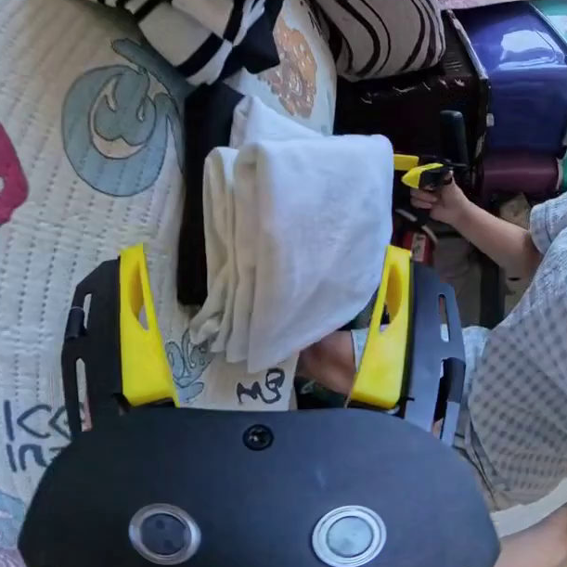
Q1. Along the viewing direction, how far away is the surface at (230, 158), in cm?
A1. 14.2

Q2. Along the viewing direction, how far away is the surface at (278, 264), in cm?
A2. 15.5

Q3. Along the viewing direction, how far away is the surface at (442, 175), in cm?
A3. 33.5

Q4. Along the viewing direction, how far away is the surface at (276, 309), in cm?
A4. 17.1

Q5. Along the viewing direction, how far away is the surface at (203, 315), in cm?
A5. 18.0

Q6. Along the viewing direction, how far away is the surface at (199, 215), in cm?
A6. 17.2

